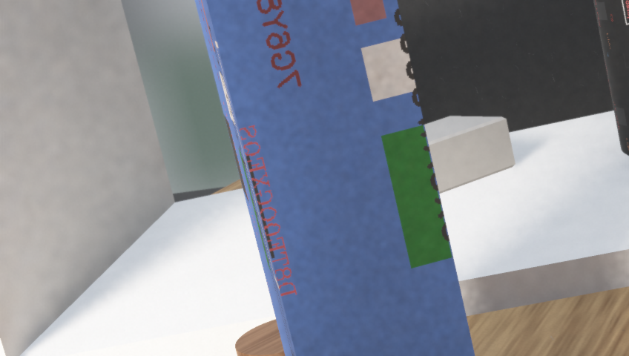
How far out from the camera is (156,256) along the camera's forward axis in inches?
23.10

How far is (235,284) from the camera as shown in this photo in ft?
1.626

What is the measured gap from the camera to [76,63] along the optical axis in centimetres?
60.4

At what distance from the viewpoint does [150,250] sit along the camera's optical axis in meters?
0.607

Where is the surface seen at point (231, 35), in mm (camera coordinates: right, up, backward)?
(-17, 30, -226)

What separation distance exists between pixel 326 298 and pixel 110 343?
0.236 metres

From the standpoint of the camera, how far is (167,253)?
0.590 meters

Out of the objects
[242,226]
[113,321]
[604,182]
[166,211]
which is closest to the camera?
[113,321]

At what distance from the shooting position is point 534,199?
51.7 cm

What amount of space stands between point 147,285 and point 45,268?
51 mm

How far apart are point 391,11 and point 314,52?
0.018 m

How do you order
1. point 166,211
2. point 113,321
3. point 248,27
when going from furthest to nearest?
point 166,211, point 113,321, point 248,27

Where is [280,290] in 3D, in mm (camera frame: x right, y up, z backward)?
(-7, -24, -236)

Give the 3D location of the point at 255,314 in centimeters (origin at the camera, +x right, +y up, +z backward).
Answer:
(-2.4, -5.6, -44.3)

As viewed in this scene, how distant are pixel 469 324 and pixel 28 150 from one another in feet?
0.756

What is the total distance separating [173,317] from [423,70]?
0.537m

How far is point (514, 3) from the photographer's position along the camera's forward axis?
2.964ft

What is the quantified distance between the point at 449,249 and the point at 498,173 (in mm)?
358

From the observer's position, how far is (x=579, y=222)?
1.520ft

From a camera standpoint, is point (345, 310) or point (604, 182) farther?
point (604, 182)

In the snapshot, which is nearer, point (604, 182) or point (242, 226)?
point (604, 182)

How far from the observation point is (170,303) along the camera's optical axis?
1.606 feet

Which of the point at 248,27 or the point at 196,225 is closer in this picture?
the point at 248,27
